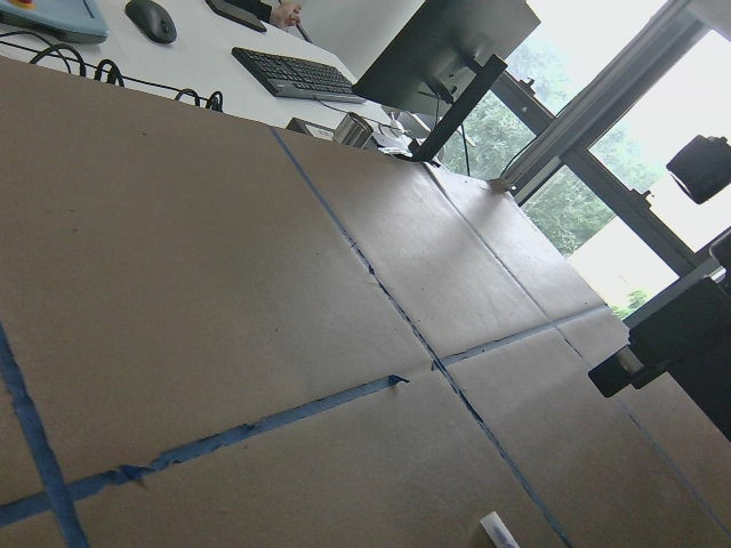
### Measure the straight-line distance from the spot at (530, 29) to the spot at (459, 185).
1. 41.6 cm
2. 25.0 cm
1

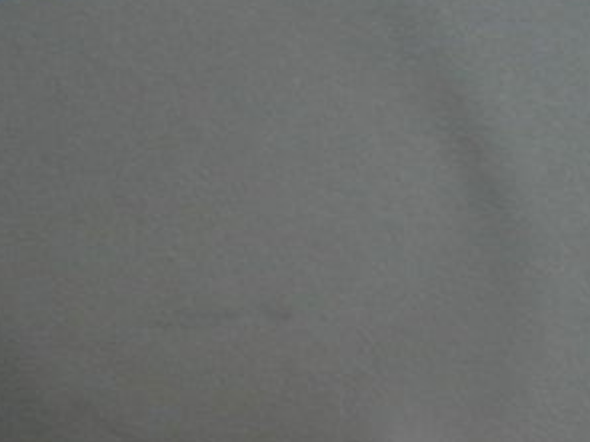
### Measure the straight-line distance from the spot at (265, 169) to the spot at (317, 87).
1.6 cm

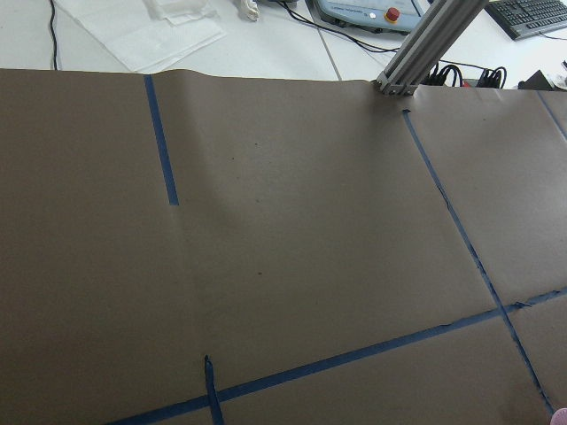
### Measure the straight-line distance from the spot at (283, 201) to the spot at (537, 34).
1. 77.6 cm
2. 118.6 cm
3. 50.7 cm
2

